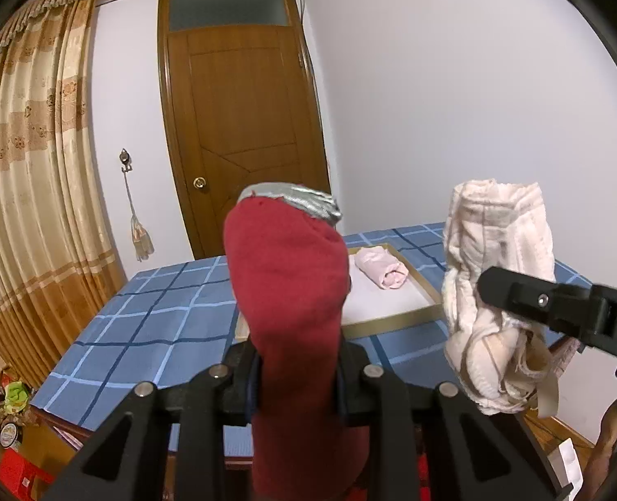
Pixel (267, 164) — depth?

Pixel (267, 164) sits about 134.0 cm away.

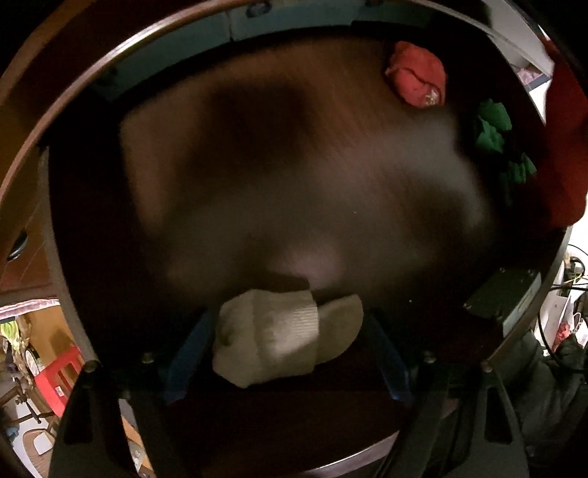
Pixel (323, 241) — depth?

Pixel (323, 241) sits about 14.3 cm away.

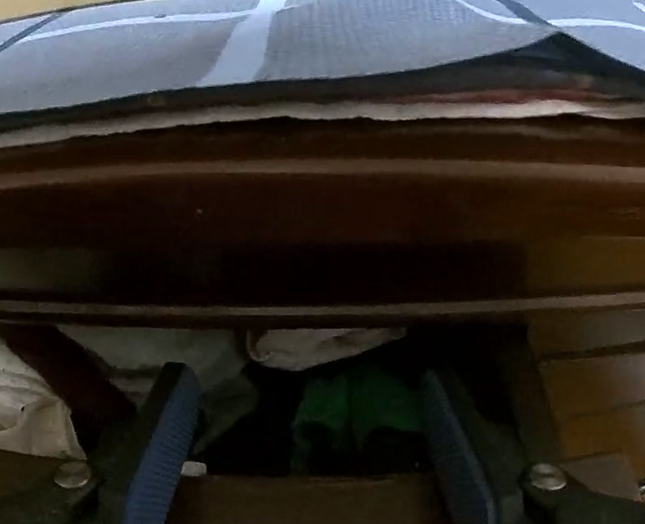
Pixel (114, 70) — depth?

Pixel (114, 70) sits about 10.7 cm away.

